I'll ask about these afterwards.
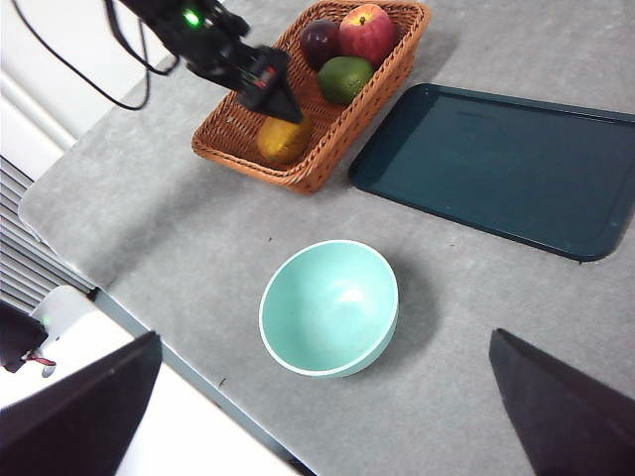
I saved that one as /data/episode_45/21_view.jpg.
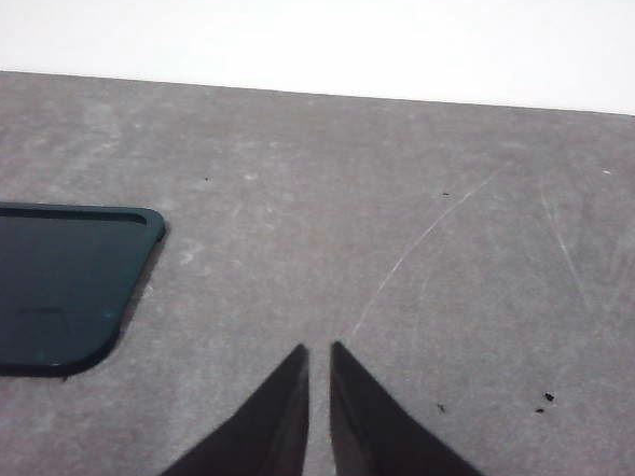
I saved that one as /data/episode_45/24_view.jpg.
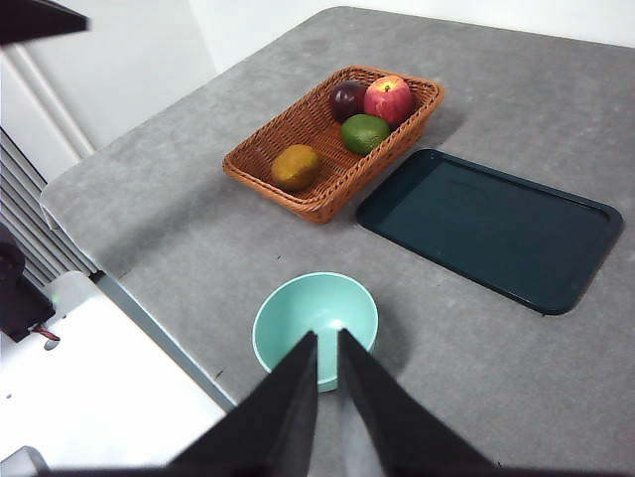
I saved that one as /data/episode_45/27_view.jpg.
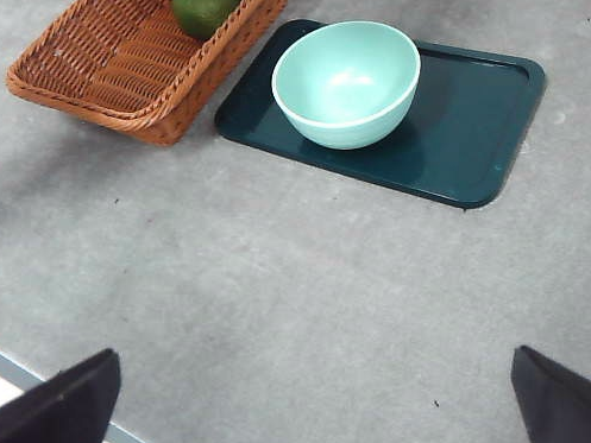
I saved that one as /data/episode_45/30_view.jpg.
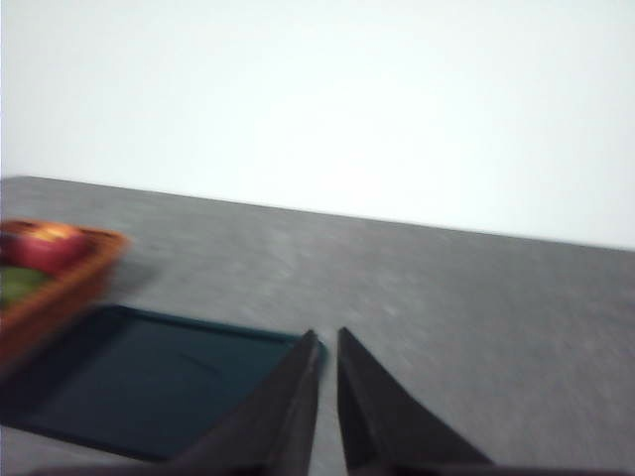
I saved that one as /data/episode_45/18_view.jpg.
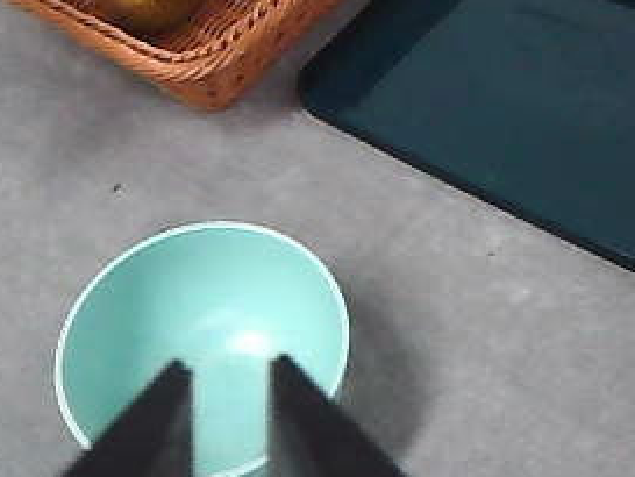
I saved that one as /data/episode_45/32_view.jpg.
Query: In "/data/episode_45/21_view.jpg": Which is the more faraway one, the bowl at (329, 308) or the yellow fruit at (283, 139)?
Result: the yellow fruit
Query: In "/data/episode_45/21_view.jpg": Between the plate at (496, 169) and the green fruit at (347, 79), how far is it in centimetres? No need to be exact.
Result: 20 cm
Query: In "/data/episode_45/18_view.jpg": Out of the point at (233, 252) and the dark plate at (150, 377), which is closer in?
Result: the dark plate at (150, 377)
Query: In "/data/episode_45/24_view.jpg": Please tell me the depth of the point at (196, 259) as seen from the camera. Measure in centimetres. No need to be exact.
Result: 35 cm
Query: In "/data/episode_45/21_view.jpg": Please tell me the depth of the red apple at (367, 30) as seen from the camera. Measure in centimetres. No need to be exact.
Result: 52 cm
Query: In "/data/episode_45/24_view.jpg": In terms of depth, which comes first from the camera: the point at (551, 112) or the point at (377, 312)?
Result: the point at (377, 312)
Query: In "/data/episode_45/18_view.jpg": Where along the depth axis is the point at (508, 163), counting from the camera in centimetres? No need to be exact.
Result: 68 cm
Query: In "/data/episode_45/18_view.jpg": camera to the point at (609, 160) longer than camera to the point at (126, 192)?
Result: no
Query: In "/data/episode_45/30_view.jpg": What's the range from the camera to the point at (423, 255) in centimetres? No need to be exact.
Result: 39 cm
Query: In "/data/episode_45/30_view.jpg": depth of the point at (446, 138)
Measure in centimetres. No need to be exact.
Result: 44 cm
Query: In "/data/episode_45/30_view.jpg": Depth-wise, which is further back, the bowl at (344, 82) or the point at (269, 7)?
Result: the point at (269, 7)
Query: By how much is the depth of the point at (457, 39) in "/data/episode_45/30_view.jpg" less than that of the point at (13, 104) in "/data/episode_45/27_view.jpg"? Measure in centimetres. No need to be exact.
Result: 75 cm
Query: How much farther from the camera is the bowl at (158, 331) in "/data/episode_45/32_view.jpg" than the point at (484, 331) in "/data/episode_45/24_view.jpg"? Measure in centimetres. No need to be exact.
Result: 16 cm
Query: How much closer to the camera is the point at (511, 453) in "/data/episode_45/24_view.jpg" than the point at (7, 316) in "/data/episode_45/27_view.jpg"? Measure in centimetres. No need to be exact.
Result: 28 cm
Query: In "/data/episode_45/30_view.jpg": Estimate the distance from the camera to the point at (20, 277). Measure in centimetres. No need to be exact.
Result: 46 cm
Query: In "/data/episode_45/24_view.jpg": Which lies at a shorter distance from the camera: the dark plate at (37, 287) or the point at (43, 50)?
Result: the dark plate at (37, 287)
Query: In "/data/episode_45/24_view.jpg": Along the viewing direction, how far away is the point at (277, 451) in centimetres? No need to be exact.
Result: 8 cm
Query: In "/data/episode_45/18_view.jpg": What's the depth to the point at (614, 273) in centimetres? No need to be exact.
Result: 62 cm
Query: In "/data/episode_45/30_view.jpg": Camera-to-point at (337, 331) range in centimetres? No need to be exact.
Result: 38 cm
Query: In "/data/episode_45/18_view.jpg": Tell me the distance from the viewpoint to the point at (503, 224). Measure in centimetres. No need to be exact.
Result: 72 cm
